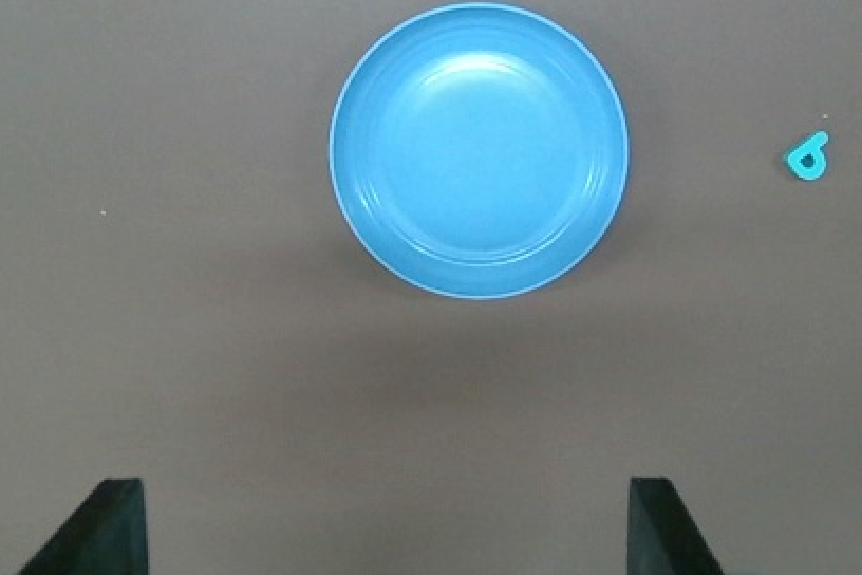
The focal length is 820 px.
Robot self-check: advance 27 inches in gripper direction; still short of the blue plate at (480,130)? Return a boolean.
false

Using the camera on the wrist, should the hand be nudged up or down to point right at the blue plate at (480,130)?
up

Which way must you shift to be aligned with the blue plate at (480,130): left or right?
right

